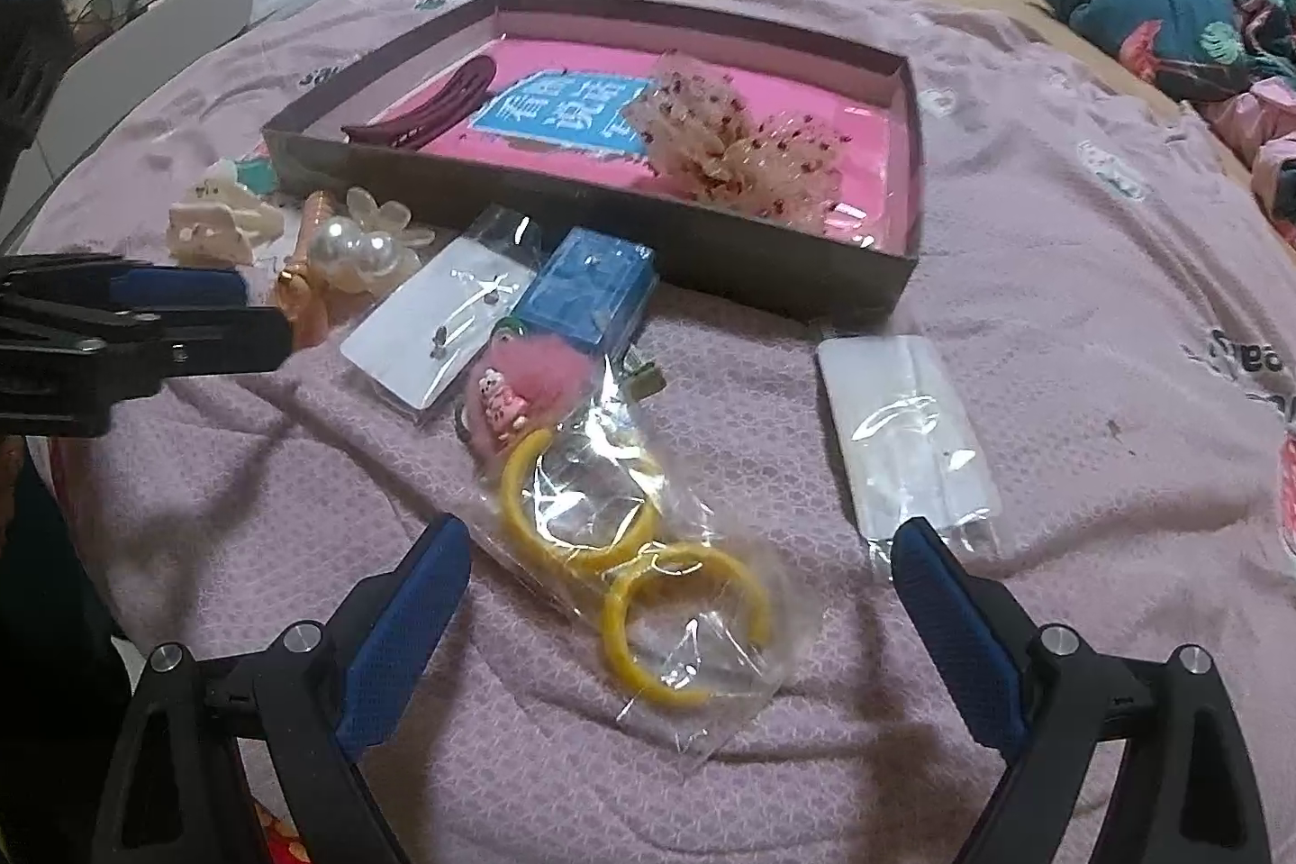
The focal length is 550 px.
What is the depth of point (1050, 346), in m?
0.19
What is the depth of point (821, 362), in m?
0.17
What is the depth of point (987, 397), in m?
0.17
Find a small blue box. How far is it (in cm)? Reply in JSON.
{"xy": [589, 295], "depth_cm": 15.5}
